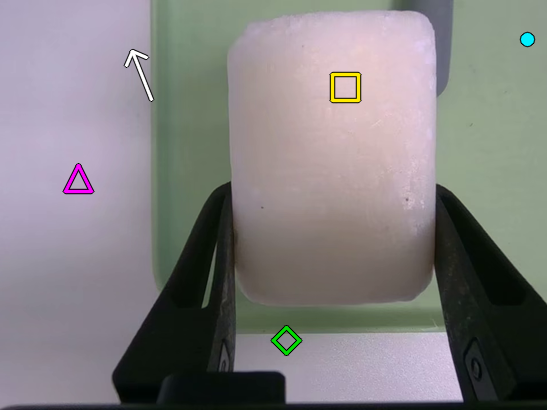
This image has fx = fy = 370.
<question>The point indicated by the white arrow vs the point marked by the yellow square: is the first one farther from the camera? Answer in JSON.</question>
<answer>{"answer": true}</answer>
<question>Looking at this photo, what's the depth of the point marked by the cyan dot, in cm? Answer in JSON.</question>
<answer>{"answer_cm": 17.9}</answer>
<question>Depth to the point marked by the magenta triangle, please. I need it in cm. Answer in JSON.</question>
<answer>{"answer_cm": 21.1}</answer>
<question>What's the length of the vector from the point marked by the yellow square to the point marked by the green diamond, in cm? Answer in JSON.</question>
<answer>{"answer_cm": 14.1}</answer>
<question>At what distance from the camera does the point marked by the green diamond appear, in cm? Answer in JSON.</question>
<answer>{"answer_cm": 19.1}</answer>
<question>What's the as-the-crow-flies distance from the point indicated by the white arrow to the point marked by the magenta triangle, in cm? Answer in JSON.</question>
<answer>{"answer_cm": 7.7}</answer>
